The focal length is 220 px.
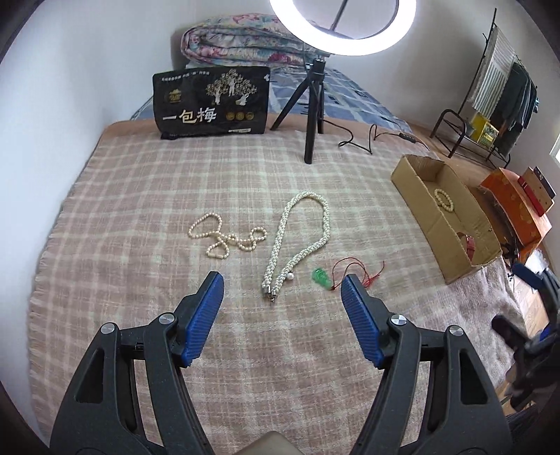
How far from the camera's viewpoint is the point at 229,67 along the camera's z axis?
320 millimetres

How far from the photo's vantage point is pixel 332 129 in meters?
0.499

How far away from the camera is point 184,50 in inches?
27.07

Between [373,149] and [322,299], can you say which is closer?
[322,299]

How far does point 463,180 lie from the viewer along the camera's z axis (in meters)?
1.228

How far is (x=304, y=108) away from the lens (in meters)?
0.608

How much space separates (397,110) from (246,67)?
1878 mm

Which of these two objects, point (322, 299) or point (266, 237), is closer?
point (322, 299)

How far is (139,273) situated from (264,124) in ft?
1.190

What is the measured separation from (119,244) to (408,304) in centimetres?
39.6

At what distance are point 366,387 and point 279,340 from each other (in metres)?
0.117

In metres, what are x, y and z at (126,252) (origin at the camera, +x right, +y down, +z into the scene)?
(-0.198, 0.040, 0.225)

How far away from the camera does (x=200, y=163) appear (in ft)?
1.152

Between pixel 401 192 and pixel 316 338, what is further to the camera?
pixel 401 192

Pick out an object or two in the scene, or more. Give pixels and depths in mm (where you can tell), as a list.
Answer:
- cable (371, 137)
- thick pearl necklace (298, 238)
- tripod (313, 116): 364 mm
- thin bead strand (224, 238)
- black printed bag (212, 102): 361 mm
- red cord (366, 279)

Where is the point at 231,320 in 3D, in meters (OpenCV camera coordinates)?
(-0.051, 0.105, 0.205)

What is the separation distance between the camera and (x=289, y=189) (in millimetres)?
340

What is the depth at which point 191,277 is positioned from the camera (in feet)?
0.741
